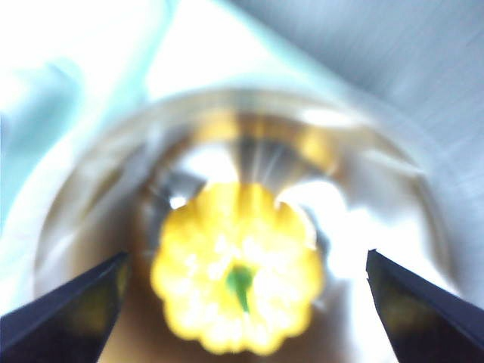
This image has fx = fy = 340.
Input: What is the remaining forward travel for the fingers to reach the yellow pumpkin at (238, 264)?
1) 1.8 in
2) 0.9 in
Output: 2
